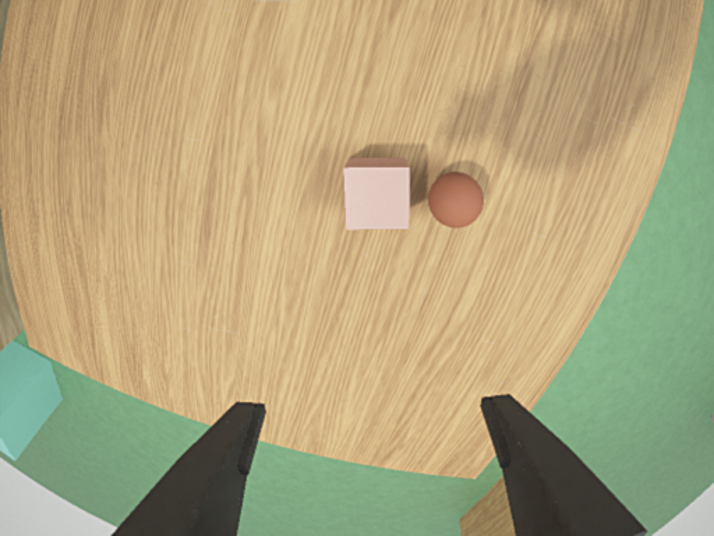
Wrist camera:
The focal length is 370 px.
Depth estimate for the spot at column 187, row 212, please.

308 millimetres

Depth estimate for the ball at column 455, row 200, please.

249 millimetres

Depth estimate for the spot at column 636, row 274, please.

1234 millimetres

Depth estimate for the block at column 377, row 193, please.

248 millimetres

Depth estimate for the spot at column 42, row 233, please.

325 millimetres

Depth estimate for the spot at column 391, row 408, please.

396 millimetres

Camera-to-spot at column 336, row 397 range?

392 millimetres

